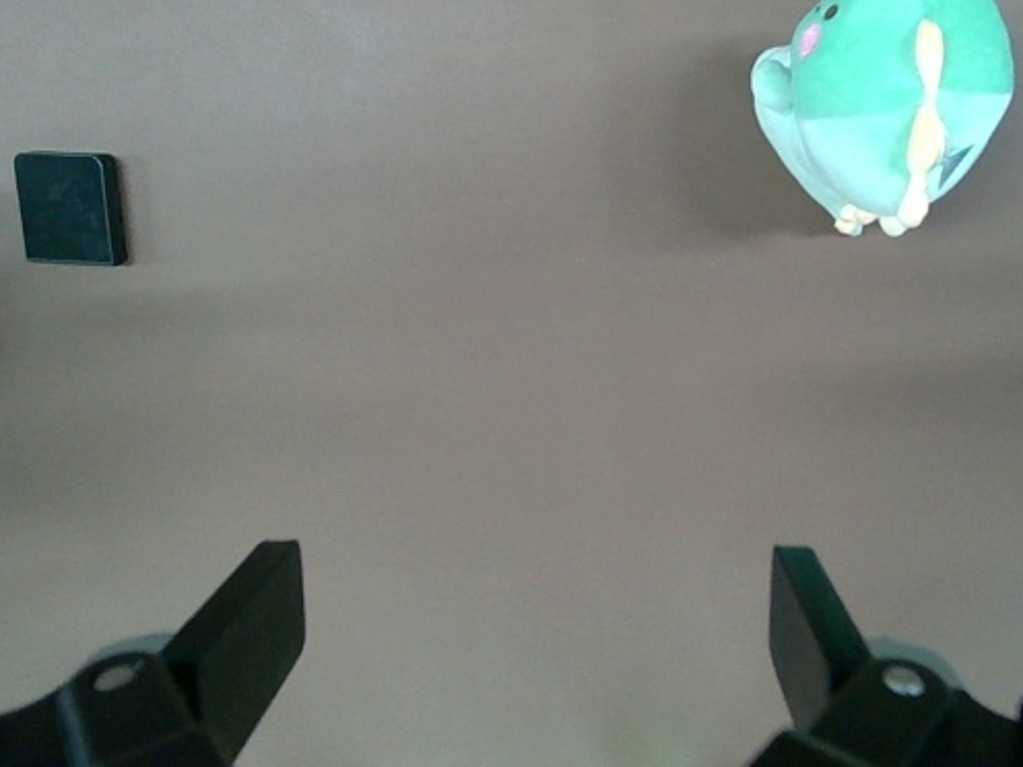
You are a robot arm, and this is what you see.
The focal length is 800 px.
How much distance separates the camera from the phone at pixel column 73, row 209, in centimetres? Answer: 59.3 cm
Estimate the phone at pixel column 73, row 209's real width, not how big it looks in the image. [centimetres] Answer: 8.0 cm
